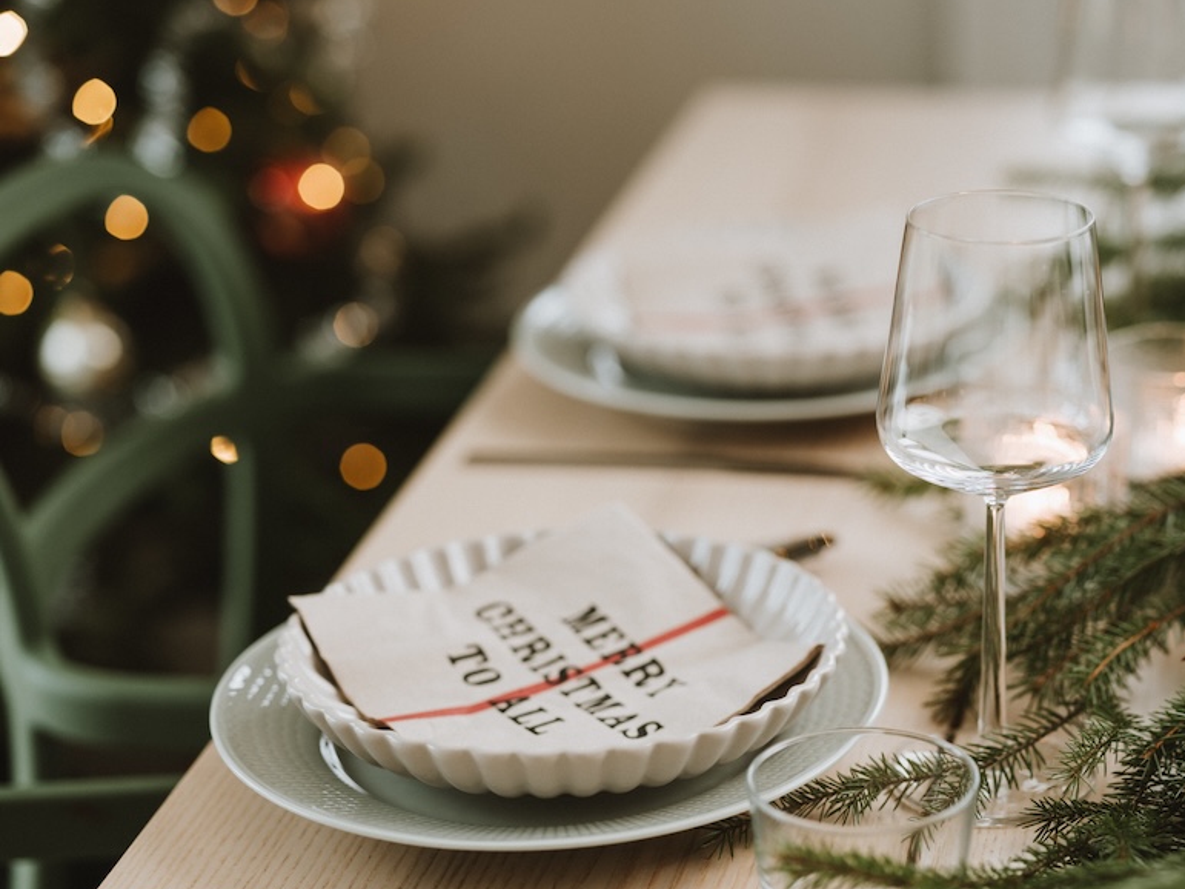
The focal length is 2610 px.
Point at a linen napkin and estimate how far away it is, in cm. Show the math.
Pixel: (554, 645)
Opposite edges: (318, 654), (812, 645)
Size in pixels = sqrt((812 - 318)**2 + (654 - 645)**2) = 494 px
True size ~ 19.7 cm
Depth = focal length * true size / size in pixels = 2610 * 19.7 / 494 = 104.1 cm
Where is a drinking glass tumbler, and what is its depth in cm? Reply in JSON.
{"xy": [858, 823], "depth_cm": 94.1}
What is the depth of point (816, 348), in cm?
135.7
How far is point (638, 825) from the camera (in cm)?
95.2
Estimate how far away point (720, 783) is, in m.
0.990
